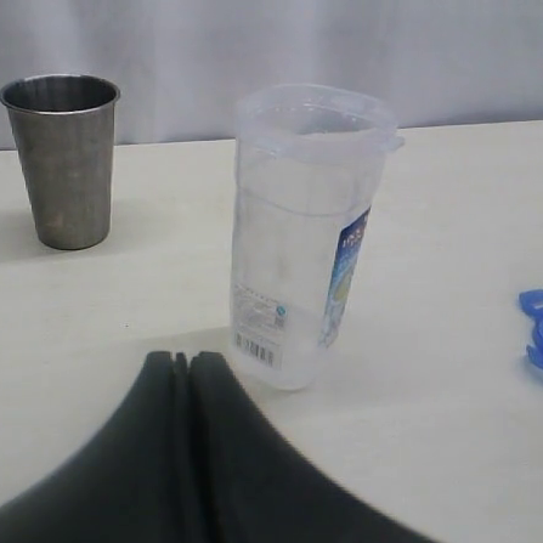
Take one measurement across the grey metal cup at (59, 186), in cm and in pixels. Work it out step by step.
Physical size ~ 14.2 cm
Opposite edges: (59, 75), (59, 248)
Apparent size = 248 - 75 = 173 px
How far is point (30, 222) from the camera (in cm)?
54.2
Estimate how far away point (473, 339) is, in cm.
42.5
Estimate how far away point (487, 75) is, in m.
0.754
